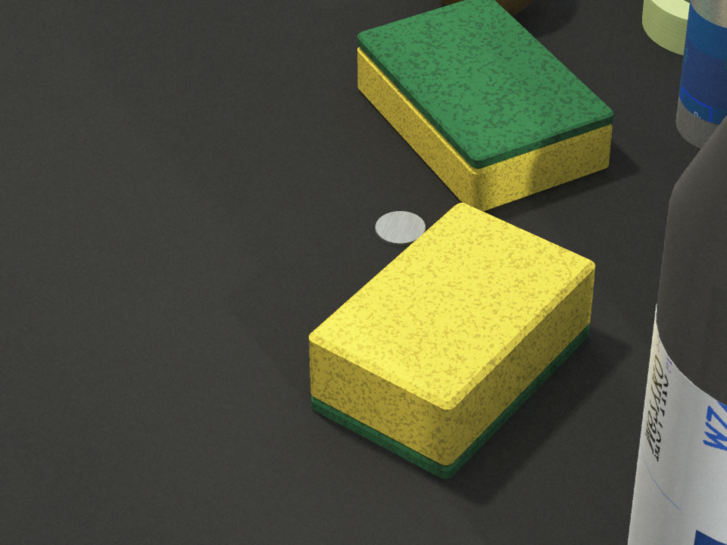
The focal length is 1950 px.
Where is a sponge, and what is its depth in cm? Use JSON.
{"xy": [484, 102], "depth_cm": 80.0}
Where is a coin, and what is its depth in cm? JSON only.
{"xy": [400, 228], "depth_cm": 78.3}
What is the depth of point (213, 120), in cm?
84.3
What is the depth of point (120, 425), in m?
0.703
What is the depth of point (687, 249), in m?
0.485
